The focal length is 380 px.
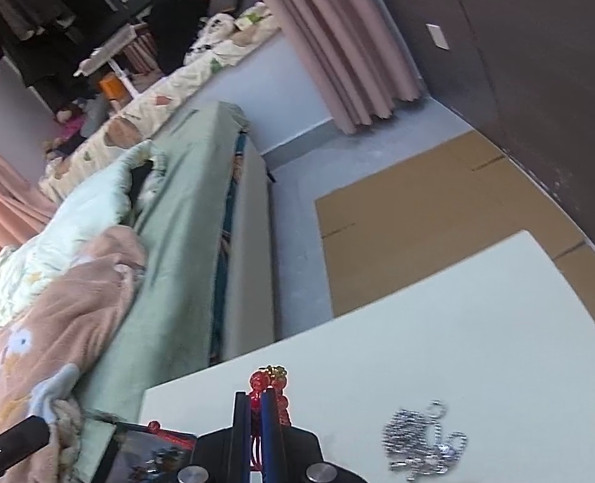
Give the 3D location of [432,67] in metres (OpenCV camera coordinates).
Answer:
(0.556, -0.715, 1.372)

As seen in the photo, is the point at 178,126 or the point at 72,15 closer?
the point at 178,126

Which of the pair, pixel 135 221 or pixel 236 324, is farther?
pixel 135 221

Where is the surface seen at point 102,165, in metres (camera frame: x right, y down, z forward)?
(-0.986, -0.425, 1.767)

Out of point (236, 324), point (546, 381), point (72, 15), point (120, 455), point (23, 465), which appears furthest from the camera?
point (72, 15)

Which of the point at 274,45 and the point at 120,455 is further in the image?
the point at 274,45

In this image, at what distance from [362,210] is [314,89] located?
2.385 feet

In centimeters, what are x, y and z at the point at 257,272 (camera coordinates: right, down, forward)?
(-10.2, 7.8, 96.8)

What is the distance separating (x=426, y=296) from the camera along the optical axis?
31.7cm

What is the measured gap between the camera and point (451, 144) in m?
1.294

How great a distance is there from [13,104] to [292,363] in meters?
2.667

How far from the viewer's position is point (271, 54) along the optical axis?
155.6cm

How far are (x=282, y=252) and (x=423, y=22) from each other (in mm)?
996

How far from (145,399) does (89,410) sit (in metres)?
0.126

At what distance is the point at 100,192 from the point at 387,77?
1.252m

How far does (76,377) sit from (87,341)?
7.1 centimetres

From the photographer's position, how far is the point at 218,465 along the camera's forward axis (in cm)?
7.9

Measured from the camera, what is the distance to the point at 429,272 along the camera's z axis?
930 mm

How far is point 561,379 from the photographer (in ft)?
0.659

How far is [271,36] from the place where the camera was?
150.6 cm

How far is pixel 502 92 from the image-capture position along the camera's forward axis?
898mm

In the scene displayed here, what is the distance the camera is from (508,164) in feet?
3.483

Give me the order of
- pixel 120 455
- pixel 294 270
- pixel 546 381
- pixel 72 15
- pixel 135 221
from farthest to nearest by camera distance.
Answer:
pixel 72 15 → pixel 294 270 → pixel 135 221 → pixel 120 455 → pixel 546 381
